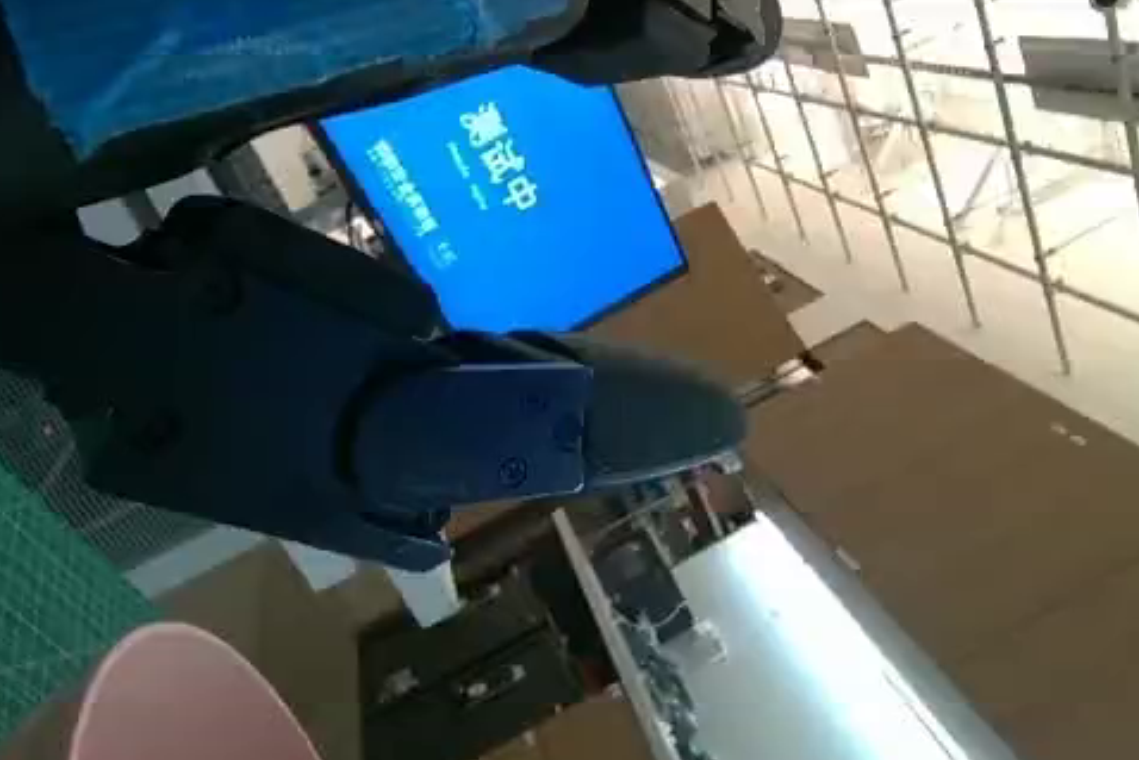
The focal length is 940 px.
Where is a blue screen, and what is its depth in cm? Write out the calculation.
Position in the image: (508, 201)
Edges: (399, 247), (637, 143)
Apparent size = sqrt((637 - 399)**2 + (247 - 143)**2) = 260 px
True size ~ 35.5 cm
Distance from the camera = focal length * true size / apparent size = 940 * 35.5 / 260 = 128.3 cm
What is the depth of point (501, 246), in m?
1.268
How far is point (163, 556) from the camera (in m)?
1.201
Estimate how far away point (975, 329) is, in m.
3.915
